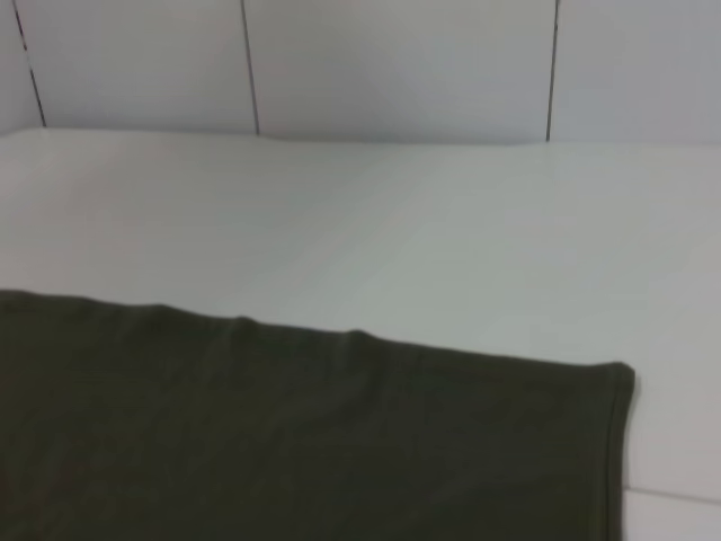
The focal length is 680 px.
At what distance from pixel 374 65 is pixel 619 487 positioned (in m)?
0.645

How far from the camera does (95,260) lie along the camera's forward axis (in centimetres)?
59.4

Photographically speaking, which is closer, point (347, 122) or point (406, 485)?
point (406, 485)

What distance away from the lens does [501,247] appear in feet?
1.900

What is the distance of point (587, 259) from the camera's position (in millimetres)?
548

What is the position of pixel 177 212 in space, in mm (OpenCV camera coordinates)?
(-192, -62, 695)

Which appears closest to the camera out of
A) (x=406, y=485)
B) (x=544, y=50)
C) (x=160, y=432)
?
(x=406, y=485)

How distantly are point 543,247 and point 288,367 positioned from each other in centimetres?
26.1

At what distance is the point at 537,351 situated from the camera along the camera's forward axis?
1.407ft

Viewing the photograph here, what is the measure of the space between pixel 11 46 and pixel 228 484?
0.916m

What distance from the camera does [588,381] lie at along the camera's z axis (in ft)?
1.296

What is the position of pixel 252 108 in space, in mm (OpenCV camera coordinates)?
(-155, -223, 928)

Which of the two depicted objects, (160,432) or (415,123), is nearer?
(160,432)

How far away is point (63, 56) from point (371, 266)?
2.300ft

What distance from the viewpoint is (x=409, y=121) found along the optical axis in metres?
0.862

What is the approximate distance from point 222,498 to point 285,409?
0.235 ft

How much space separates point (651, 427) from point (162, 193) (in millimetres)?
569

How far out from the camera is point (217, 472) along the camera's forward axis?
34.0 centimetres

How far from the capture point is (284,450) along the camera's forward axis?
35.3cm

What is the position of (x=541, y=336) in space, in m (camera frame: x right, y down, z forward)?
(0.113, 0.041, 0.444)

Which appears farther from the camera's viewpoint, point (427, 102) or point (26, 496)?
point (427, 102)

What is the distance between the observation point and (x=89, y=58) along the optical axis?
98.5 cm

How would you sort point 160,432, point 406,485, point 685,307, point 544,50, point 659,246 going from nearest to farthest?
point 406,485 → point 160,432 → point 685,307 → point 659,246 → point 544,50
